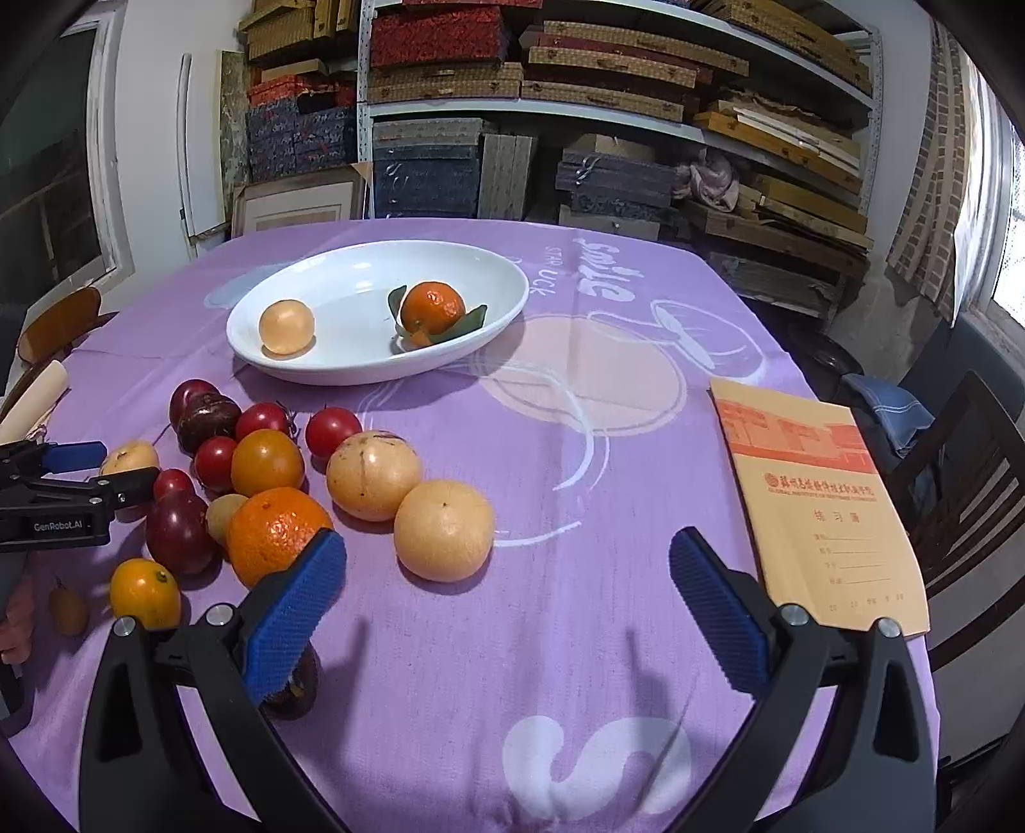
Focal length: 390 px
**Of the pale yellow round fruit at (442, 521) and the white oval plate, which sits deeper in the scene? Answer in JSON.**
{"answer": "white oval plate"}

**Would a 20 millimetres slot accommodate the pale yellow round fruit at (442, 521) widthwise? Answer in JSON.**
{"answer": false}

